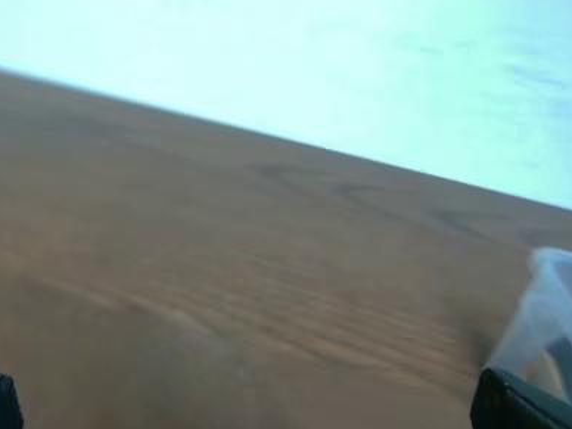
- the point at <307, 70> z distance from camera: 56.5 cm
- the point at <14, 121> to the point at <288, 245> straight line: 32.8 cm
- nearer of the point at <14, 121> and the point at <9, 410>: the point at <9, 410>
